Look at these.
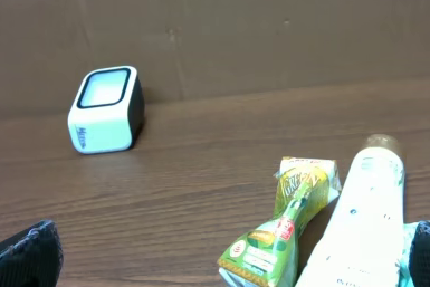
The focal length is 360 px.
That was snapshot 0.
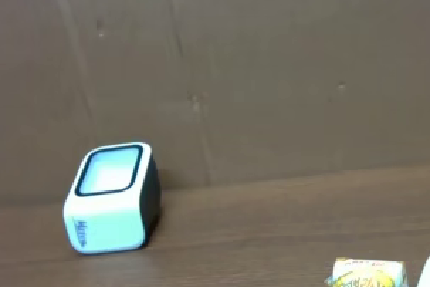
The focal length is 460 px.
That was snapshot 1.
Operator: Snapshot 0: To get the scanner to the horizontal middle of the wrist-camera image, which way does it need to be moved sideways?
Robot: Right.
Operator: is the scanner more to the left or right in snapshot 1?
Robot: Left.
